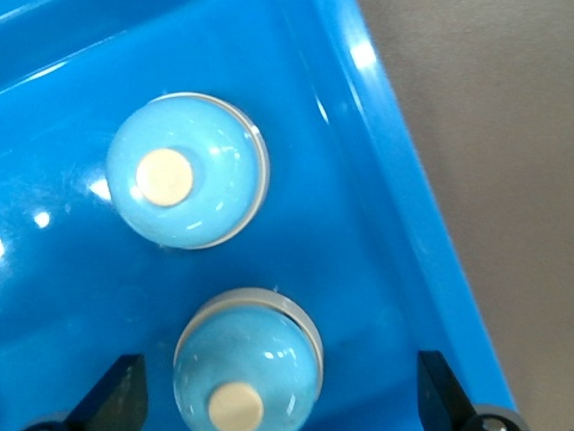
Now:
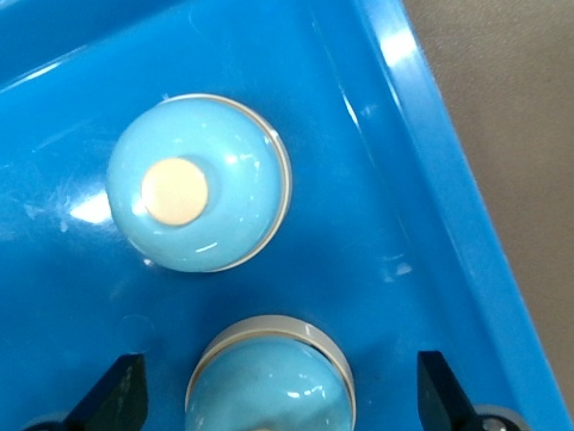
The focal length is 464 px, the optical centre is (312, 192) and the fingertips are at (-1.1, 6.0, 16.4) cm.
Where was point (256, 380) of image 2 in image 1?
[236, 342]
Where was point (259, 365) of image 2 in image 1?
[238, 330]
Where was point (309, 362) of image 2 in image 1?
[282, 328]
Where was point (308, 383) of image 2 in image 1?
[280, 346]
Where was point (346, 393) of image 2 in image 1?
[314, 356]
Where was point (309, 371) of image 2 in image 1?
[282, 336]
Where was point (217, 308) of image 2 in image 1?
[204, 281]
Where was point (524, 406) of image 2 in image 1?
[470, 383]
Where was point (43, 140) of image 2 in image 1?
[49, 131]
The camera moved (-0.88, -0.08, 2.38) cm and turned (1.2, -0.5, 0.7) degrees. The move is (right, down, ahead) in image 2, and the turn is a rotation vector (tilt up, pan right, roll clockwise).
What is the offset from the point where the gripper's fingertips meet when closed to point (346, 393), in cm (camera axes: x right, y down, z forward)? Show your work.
Same point in image 1: (314, 356)
Lens distortion: small
With the camera's turn undone = (314, 356) rotated by (-1.2, 0.5, -0.7) degrees = (320, 367)
Shift in x = 320 − 346 = -26 px
Pixels from centre = 320 − 312 = 8 px
Depth = (focal length × move right − pixels from centre × move ahead) / shift = (464 × (-0.88) − 8 × 2.38) / (-26) = (-408.32 − 19.04) / (-26) = -427.36 / (-26) = 16.4 cm
Right of the camera = (x − centre x) × depth / focal length = (346 − 312) × 16.4 / 464 = 1.2 cm
Down from the camera = (y − centre y) × depth / focal length = (393 − 192) × 16.4 / 464 = 7.1 cm
From the fingertips = (right, down, depth) − fingertips = (1.2, 7.1, 16.4) − (-1.1, 6.0, 16.4) = (2.3, 1.1, 0.0) cm
Between the fingers? maybe
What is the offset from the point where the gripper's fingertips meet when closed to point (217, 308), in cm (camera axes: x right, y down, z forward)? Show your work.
Same point in image 1: (204, 281)
Lens distortion: small
With the camera's turn undone = (204, 281) rotated by (-1.2, 0.5, -0.7) degrees = (209, 292)
Shift in y = 292 − 308 = -16 px
Pixels from centre = 292 − 192 = 100 px
Depth = (focal length × move down − pixels from centre × move ahead) / shift = (464 × (-0.08) − 100 × 2.38) / (-16) = (-37.12 − 238) / (-16) = -275.12 / (-16) = 17.2 cm
Right of the camera = (x − centre x) × depth / focal length = (217 − 312) × 17.2 / 464 = -3.5 cm
Down from the camera = (y − centre y) × depth / focal length = (308 − 192) × 17.2 / 464 = 4.3 cm
From the fingertips = (right, down, depth) − fingertips = (-3.5, 4.3, 17.2) − (-1.1, 6.0, 16.4) = (-2.4, -1.7, 0.8) cm
Between the fingers? maybe
